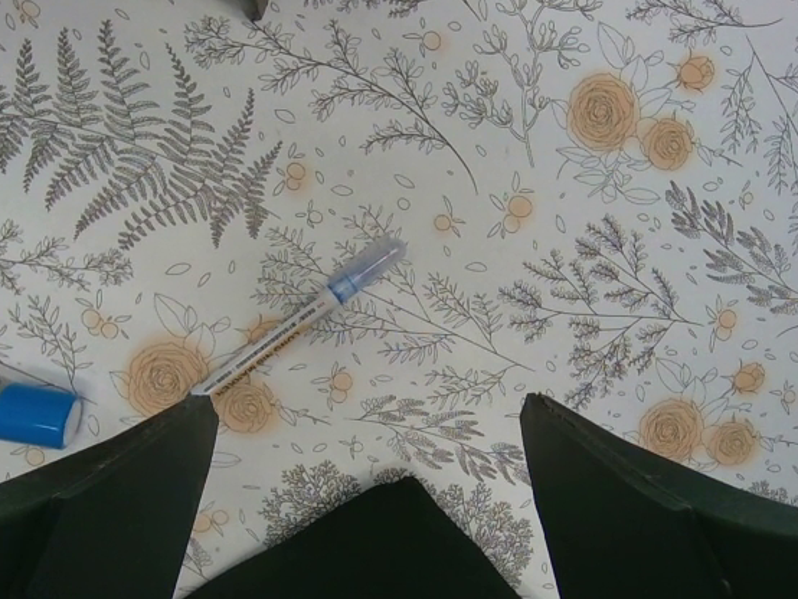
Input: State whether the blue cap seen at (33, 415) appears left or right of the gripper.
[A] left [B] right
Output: [A] left
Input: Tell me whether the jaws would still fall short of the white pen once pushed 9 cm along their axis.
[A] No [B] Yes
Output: [B] Yes
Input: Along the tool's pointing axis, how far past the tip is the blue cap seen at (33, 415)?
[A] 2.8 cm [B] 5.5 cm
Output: [B] 5.5 cm
